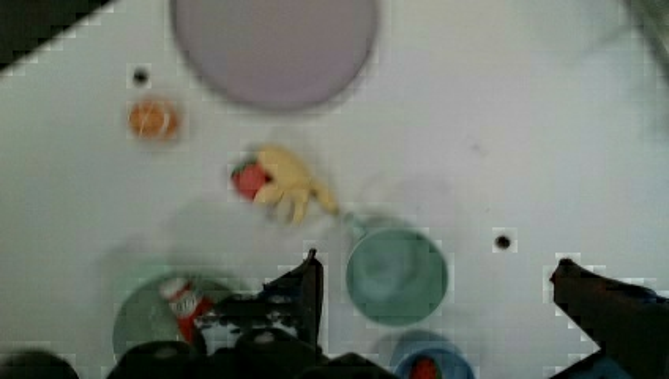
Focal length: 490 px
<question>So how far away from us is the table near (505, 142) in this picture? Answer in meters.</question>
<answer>0.603 m</answer>
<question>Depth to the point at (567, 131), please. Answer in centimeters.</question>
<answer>60.3 cm</answer>
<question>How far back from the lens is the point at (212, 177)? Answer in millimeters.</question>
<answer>598 mm</answer>
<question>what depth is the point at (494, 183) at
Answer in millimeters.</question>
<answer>603 mm</answer>
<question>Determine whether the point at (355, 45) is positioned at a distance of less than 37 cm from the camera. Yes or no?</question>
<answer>No</answer>
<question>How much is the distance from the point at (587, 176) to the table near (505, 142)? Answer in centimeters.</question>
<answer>10.8 cm</answer>
